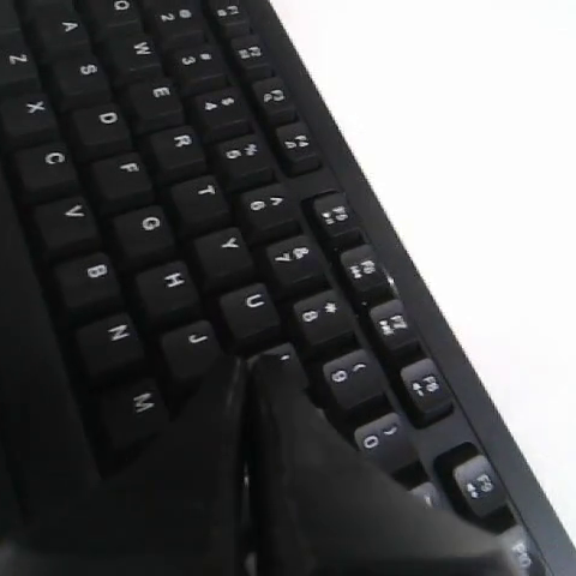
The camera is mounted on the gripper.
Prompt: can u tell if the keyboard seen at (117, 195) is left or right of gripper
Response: Left

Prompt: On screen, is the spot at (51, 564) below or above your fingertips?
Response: Below

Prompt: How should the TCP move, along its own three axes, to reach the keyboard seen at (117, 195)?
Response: Left by 1.4 in; up by 1.3 in; forward by 2.6 in

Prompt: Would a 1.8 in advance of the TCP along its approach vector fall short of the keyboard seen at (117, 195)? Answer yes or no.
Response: Yes

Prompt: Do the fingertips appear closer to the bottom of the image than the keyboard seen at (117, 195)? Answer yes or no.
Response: Yes

